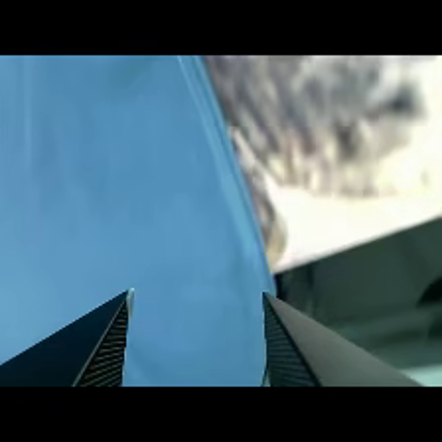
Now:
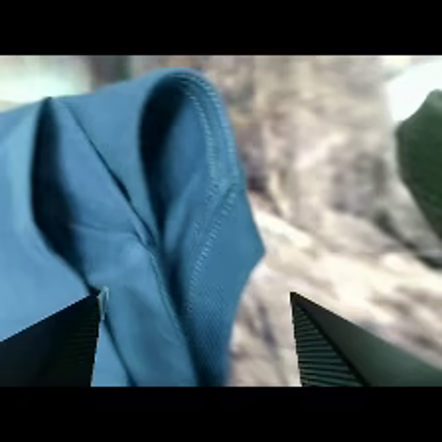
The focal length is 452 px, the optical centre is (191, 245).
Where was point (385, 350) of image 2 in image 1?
on the gripper
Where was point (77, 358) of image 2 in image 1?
on the gripper
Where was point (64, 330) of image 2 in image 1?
on the gripper
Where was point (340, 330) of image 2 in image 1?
on the gripper
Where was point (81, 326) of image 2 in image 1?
on the gripper
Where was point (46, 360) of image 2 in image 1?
on the gripper
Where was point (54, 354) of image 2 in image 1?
on the gripper
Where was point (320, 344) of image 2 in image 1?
on the gripper
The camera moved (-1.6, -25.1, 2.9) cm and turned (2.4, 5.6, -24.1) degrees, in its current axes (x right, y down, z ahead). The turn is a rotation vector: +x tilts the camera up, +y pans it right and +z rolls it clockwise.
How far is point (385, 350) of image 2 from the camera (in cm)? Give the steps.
Same point in image 1: it moves with the camera, so can't triangulate
Estimated depth ≈ 12.1 cm
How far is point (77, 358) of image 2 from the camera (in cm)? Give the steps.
Same point in image 1: it moves with the camera, so can't triangulate
Estimated depth ≈ 14.2 cm
